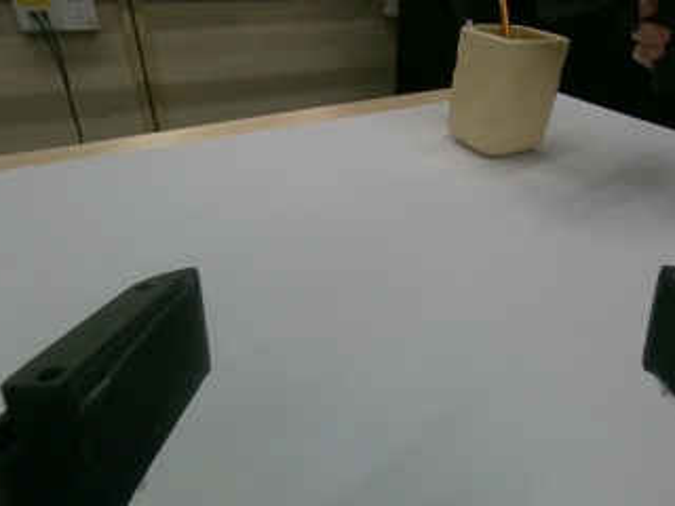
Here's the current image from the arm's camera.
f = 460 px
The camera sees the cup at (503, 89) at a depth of four hundred five millimetres.
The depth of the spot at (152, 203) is three hundred fifty-seven millimetres.
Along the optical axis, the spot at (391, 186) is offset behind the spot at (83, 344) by three hundred twenty-two millimetres.
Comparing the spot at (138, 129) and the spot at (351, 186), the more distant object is the spot at (138, 129).
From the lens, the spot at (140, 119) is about one thousand four hundred eighty-nine millimetres away.
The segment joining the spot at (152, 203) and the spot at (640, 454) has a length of three hundred forty-three millimetres.
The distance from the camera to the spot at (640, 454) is one hundred eighty-six millimetres.
